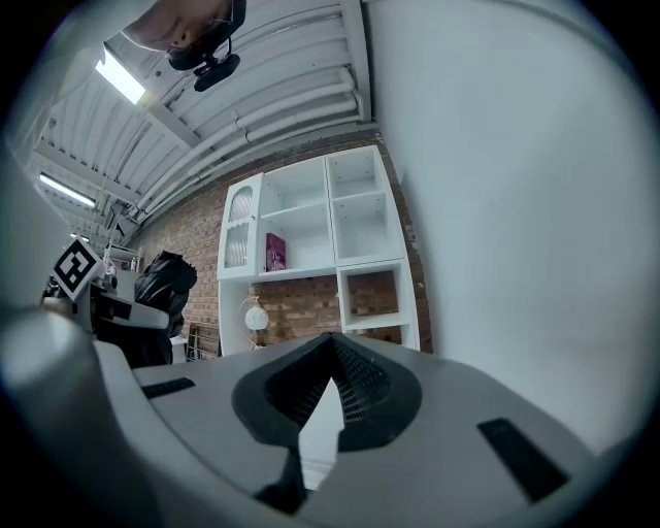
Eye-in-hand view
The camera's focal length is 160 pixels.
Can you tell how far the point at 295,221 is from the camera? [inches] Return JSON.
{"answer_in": 35.8}
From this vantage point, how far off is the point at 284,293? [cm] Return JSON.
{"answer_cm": 105.5}
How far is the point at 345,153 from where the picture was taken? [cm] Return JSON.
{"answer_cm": 79.4}
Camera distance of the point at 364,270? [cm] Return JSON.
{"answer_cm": 74.1}
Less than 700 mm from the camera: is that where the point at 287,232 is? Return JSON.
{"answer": false}
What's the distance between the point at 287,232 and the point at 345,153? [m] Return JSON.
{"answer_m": 0.629}
